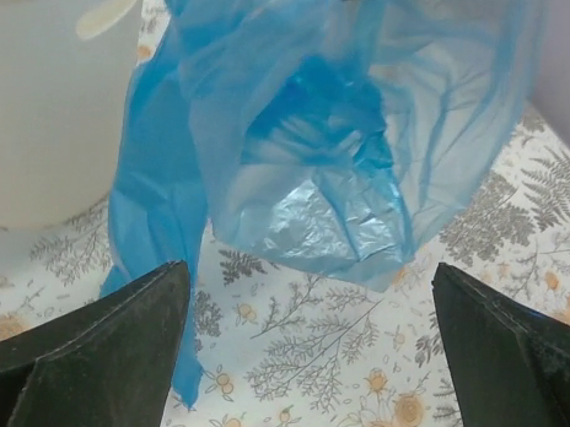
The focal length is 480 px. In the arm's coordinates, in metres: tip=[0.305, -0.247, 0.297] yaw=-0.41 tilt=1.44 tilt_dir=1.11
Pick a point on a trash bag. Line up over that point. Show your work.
Trash bag: pixel (334, 126)
Going straight down, the gripper lands at: (193, 415)
Gap right in the picture ≈ 0.021 m
Gap up in the picture ≈ 0.095 m
Picture right, in the arm's axes = (cos(yaw), sin(yaw)) = (cos(-0.41), sin(-0.41)) = (0.917, -0.399)
Picture up, in the arm's axes = (-sin(yaw), cos(yaw)) = (0.399, 0.917)
Move = gap right × picture right + gap up × picture up = 0.021 × (0.917, -0.399) + 0.095 × (0.399, 0.917) = (0.057, 0.079) m
Goal = tip + move = (0.305, -0.247) + (0.057, 0.079) = (0.362, -0.168) m
Distance to move = √(0.057² + 0.079²) = 0.097 m
Lined up before the move (within 0.02 m)? 0.097 ≥ 0.02, so no
